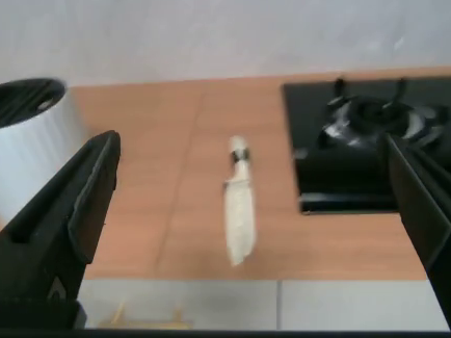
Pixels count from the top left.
What's the distance to the white knife from the camera position?
Answer:
48.2 cm
teleop here, will the white knife fit between the pads at 7 cm open?
Answer:
Yes
